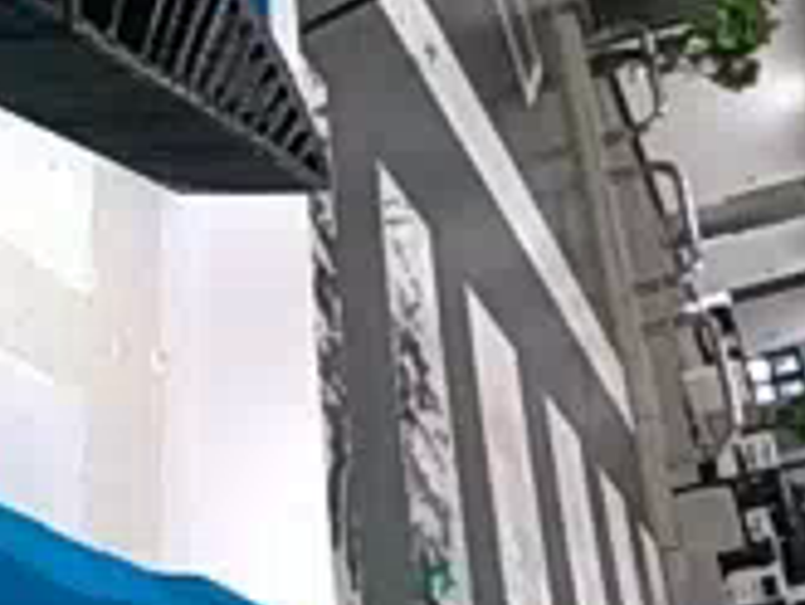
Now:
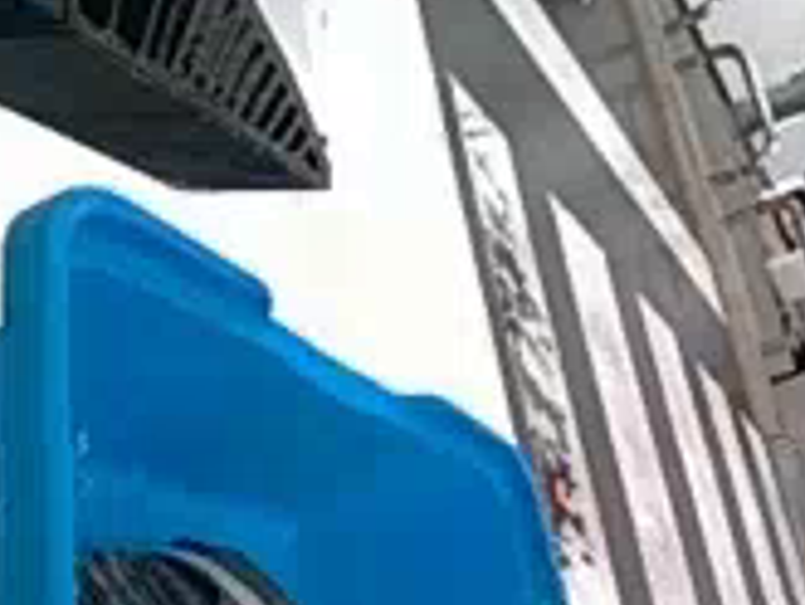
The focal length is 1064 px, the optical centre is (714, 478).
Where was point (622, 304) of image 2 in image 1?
[527, 403]
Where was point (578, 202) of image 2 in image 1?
[494, 297]
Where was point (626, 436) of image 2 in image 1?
[515, 536]
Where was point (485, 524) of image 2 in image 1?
out of view
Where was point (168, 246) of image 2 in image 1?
out of view
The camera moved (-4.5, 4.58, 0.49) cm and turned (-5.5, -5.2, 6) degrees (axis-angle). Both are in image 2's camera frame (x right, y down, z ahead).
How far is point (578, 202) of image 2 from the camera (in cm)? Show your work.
Match in image 1: (494, 297)
Lens distortion: small
Corrected for the turn = (494, 297) rotated by (5.5, 5.2, -6) degrees = (567, 213)
Disparity in x = 567 - 578 = -11 px
Pixels from centre = 567 - 714 = -147 px
Depth = (focal length * move right - pixels from centre * move ahead) / disparity = (1064 * (-4.5) - (-147) * 0.49) / (-11) = (-4788 - (-72.03)) / (-11) = -4715.97 / (-11) = 428.7 cm
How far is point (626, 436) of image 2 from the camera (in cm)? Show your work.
Match in image 1: (515, 536)
Lens distortion: small
Corrected for the turn = (515, 536) rotated by (5.5, 5.2, -6) degrees = (615, 449)
Disparity in y = 449 - 436 = 13 px
Pixels from centre = 449 - 478 = -29 px
Depth = (focal length * move down - pixels from centre * move ahead) / disparity = (1064 * 4.58 - (-29) * 0.49) / 13 = (4873.12 - (-14.21)) / 13 = 4887.33 / 13 = 375.9 cm
